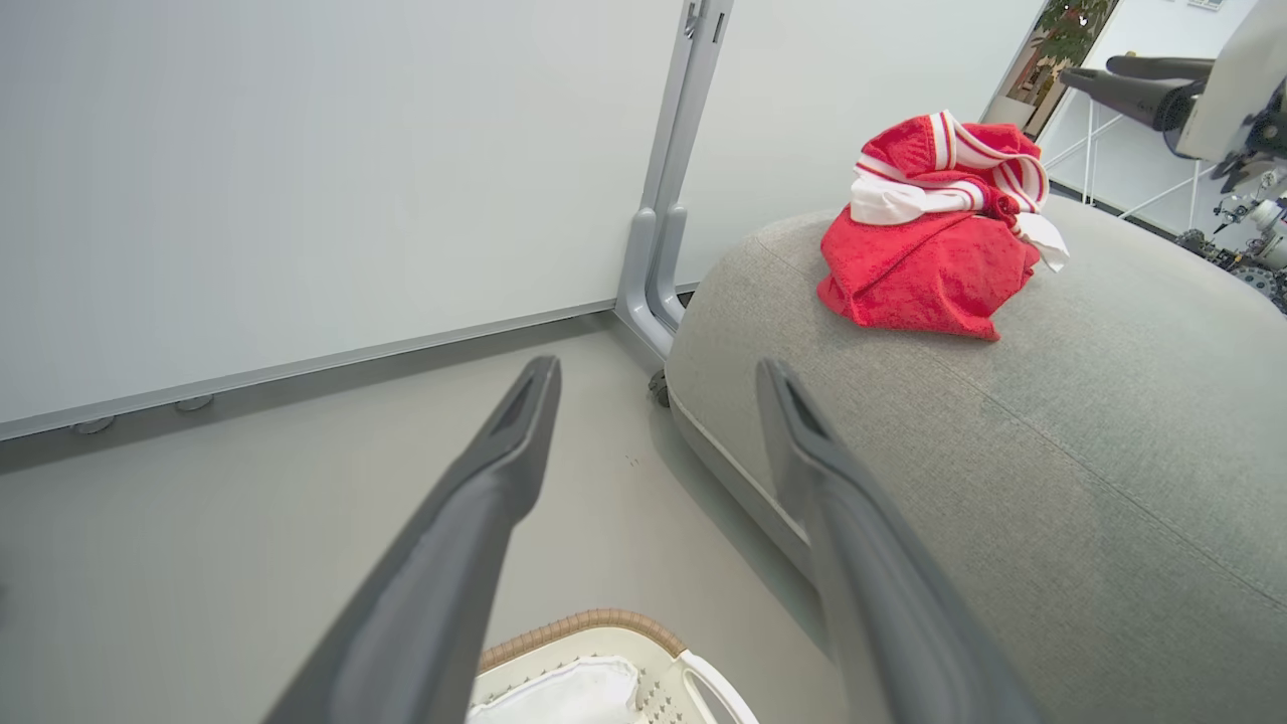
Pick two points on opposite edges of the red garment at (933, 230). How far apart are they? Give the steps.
Physical size ≈ 17.4 cm
Endpoints: (922, 330), (946, 113)
Apparent size = √((946 − 922)² + (330 − 113)²) = 218 px
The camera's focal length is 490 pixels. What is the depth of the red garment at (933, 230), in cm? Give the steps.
Depth = focal length × physical size ÷ apparent size = 490 × 17.4 ÷ 218 = 39.1 cm
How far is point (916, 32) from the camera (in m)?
0.856
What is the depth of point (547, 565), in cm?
51.3
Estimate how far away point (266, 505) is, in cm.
49.0
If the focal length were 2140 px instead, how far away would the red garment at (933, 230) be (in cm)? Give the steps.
Depth = focal length × physical size ÷ apparent size = 2140 × 17.4 ÷ 218 = 170.8 cm
